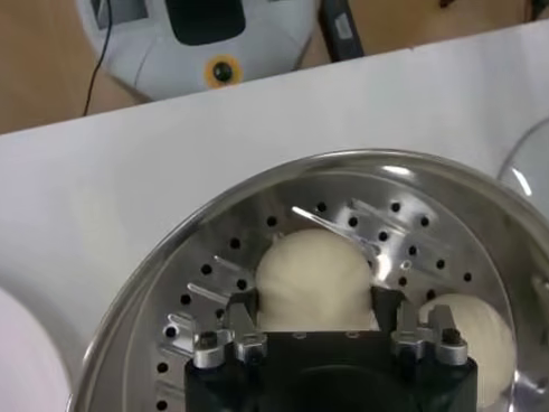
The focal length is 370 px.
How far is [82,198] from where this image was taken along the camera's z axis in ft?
1.229

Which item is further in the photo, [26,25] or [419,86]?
[26,25]

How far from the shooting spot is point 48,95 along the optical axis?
110.2 centimetres

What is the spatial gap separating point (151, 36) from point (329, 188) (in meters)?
0.803

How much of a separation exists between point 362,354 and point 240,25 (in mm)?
876

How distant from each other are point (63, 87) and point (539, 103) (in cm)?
117.2

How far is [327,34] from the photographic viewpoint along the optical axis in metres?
1.134

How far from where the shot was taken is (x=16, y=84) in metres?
1.093

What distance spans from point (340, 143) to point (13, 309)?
353 millimetres

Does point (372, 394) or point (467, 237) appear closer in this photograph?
point (372, 394)

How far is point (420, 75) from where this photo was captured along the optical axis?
0.416 m

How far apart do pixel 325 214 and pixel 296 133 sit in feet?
0.557

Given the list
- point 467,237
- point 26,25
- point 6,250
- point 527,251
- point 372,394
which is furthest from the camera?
point 26,25

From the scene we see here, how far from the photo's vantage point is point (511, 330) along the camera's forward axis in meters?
0.262

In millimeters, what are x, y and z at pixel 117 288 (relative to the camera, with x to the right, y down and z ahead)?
(-156, 83, 379)

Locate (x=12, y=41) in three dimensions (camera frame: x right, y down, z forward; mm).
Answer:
(-734, -461, 1093)

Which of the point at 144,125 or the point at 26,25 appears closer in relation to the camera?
the point at 144,125

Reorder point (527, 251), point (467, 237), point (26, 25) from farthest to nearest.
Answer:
point (26, 25) → point (467, 237) → point (527, 251)

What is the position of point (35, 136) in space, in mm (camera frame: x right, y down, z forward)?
(-229, -67, 370)

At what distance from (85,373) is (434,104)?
415 mm

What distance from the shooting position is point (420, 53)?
41.6 centimetres

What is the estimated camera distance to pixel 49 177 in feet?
1.218

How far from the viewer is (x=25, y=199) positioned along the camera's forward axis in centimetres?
36.9
